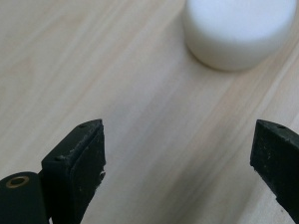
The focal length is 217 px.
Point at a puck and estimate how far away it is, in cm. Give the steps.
Pixel: (239, 30)
Endpoints: (185, 35), (286, 35)
Apparent span = 286 − 185 = 101 px
True span ≈ 5.8 cm
Depth = focal length × true span ÷ apparent span = 217 × 5.8 ÷ 101 = 12.5 cm
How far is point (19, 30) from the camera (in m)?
0.186
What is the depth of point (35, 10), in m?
0.189
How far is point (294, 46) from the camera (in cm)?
14.8
